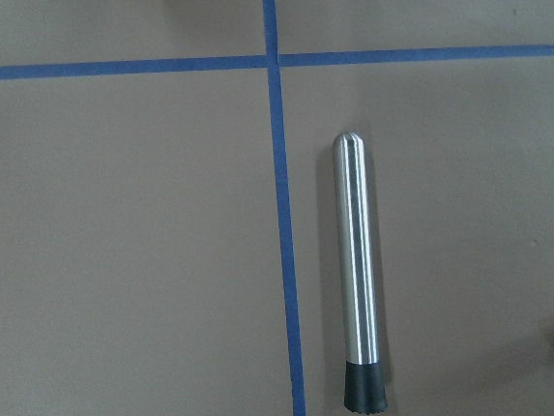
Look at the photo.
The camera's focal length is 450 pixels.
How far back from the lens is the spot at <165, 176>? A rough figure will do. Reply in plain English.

34 cm.

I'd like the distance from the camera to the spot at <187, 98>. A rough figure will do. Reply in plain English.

34 cm, roughly.

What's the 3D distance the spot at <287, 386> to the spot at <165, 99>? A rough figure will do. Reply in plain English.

About 24 cm.

